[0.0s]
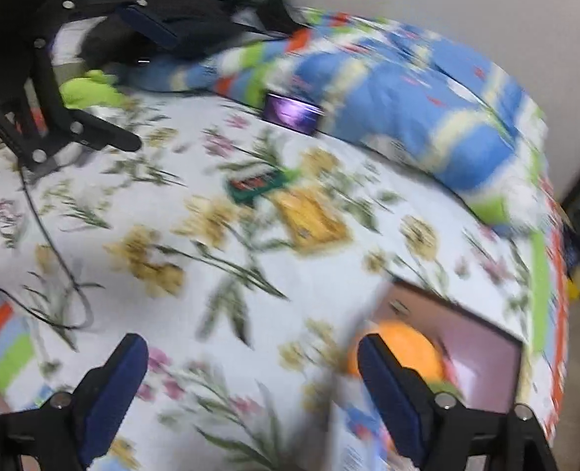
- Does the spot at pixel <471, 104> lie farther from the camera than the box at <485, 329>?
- Yes.
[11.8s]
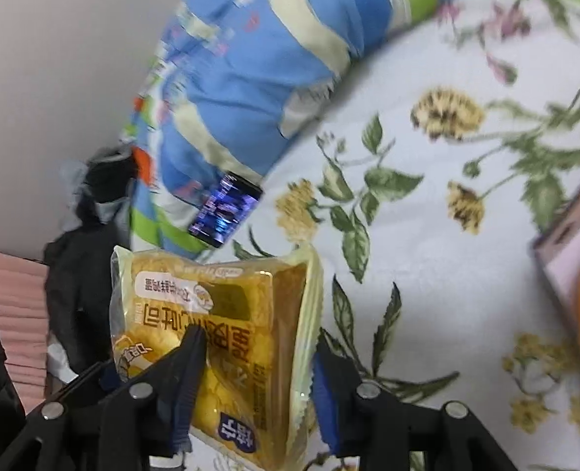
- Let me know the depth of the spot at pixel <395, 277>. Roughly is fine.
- 301 millimetres.
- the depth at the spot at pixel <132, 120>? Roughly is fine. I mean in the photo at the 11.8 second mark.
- 865 millimetres.
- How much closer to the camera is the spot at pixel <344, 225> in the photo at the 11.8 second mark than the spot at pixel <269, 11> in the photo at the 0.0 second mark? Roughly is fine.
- 331 millimetres.
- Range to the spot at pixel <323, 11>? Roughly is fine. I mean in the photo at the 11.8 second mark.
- 303 millimetres.
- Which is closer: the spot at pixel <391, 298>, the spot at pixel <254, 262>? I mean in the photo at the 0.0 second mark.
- The spot at pixel <391, 298>.
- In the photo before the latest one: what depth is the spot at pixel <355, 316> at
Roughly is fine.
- 395 millimetres.
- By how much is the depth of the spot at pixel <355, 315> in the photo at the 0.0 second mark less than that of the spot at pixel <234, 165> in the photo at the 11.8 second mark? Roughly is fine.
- 90 millimetres.
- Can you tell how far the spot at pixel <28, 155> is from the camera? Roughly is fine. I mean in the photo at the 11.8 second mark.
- 837 millimetres.
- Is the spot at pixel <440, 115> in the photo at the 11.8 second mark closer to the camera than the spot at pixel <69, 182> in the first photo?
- Yes.
